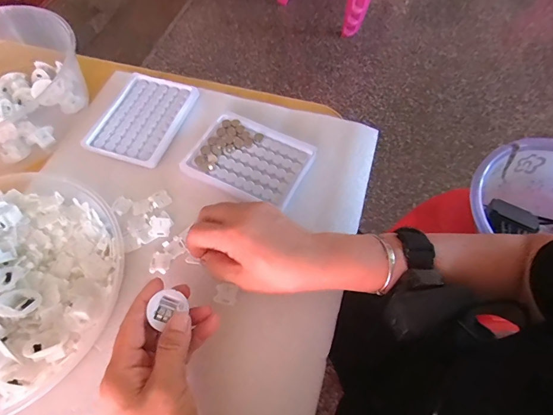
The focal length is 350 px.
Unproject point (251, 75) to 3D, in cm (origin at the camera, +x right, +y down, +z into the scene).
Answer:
(-11.0, -59.2, 154.6)

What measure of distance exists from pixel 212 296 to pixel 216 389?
0.08 metres

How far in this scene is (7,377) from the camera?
269 mm

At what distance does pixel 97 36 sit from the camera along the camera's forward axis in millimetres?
1682

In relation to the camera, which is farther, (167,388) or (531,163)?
(531,163)

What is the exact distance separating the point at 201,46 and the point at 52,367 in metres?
1.61

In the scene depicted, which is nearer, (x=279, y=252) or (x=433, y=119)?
(x=279, y=252)

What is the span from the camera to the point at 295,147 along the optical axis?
0.40 metres

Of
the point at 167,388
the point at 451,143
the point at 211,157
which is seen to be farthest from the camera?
the point at 451,143

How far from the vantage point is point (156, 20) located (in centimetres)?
172.7

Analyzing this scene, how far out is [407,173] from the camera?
1.27 m

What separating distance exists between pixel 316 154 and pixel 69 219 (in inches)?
10.69

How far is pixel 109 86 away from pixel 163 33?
140.0 centimetres

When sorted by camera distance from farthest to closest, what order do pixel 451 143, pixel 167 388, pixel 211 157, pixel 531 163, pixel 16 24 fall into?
pixel 451 143 > pixel 531 163 > pixel 16 24 > pixel 211 157 > pixel 167 388

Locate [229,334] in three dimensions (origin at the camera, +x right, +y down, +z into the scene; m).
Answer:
(-0.044, 0.117, 0.319)

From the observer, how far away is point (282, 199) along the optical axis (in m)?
0.37

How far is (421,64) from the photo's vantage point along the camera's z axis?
1599 millimetres

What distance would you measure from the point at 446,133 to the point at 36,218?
4.627ft

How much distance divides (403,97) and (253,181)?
130.6 cm

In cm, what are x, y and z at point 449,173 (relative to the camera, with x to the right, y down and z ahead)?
(64.3, -12.5, 128.0)

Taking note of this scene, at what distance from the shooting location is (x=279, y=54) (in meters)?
1.60

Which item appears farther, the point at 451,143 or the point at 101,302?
the point at 451,143

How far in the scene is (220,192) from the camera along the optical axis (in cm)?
37.9
